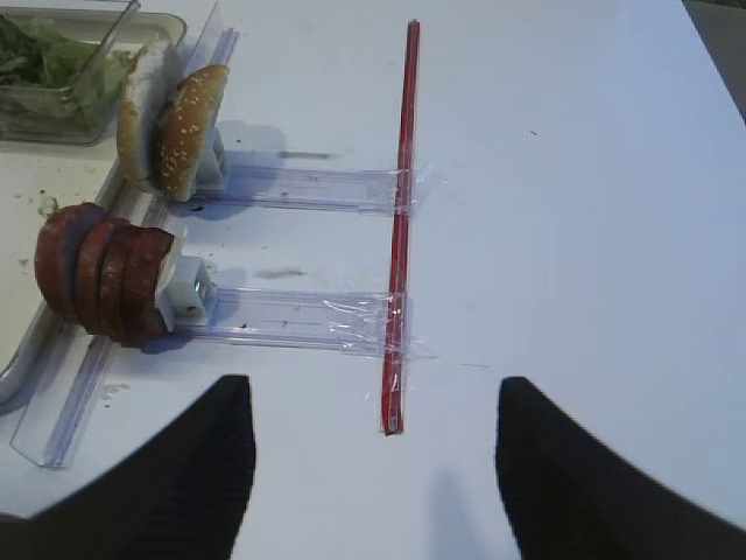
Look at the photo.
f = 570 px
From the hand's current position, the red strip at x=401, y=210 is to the right.
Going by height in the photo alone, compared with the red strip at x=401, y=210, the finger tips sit lower.
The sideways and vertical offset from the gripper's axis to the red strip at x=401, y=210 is 0.019 metres right and 0.037 metres down.
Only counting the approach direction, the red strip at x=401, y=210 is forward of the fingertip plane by 0.281 metres.
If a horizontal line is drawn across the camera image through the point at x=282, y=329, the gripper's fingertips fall below it.
